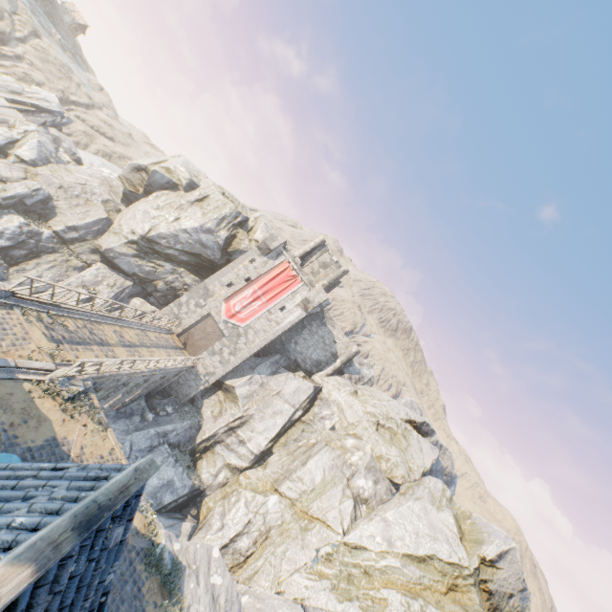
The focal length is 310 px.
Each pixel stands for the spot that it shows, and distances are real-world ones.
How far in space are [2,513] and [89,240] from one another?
36.6 m

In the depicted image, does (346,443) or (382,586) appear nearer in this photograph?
(382,586)

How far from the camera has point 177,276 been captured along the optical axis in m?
32.5

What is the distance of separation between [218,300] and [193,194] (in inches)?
543

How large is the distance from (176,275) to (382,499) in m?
27.7

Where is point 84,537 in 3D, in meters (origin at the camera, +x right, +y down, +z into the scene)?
(-1.44, 1.51, 1.99)

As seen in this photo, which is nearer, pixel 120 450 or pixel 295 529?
pixel 120 450

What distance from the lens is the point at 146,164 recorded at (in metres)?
37.2

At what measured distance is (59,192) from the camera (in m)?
31.2

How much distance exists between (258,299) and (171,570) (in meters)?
22.8

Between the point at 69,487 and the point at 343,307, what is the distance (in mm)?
73625

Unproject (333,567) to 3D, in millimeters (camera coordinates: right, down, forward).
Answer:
(1560, 14970, 17516)

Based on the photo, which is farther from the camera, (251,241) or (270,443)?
(251,241)

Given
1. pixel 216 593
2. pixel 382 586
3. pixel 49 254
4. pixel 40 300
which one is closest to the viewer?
pixel 216 593

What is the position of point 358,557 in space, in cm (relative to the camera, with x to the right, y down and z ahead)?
(306, 1475, 1798)

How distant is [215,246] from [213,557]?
27.3 m

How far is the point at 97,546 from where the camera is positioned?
2.17 metres

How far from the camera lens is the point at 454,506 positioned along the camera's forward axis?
23203 millimetres

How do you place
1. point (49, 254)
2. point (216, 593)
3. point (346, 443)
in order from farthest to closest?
point (49, 254) → point (346, 443) → point (216, 593)

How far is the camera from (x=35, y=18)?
54.7 metres

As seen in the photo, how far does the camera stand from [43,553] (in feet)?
5.11

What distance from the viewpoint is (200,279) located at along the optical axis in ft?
108

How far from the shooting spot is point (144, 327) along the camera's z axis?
24266 mm
